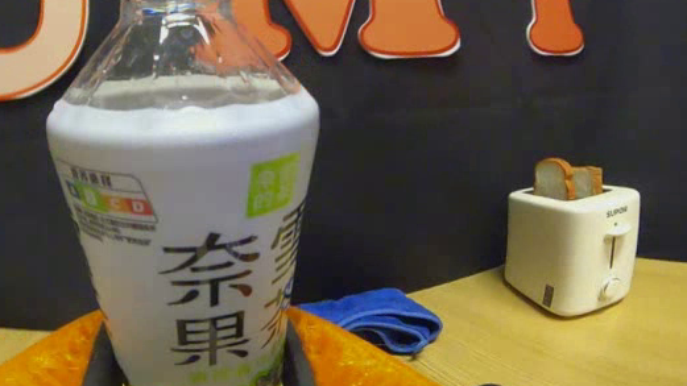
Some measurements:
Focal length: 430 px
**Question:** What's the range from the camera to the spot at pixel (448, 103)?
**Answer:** That's 19.8 in.

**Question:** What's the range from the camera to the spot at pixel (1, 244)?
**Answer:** That's 14.7 in.

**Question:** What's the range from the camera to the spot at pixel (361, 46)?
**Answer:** That's 17.2 in.

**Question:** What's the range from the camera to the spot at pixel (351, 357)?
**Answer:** That's 4.5 in.

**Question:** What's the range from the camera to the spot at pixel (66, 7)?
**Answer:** That's 13.9 in.

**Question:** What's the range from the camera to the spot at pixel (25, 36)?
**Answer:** That's 13.6 in.

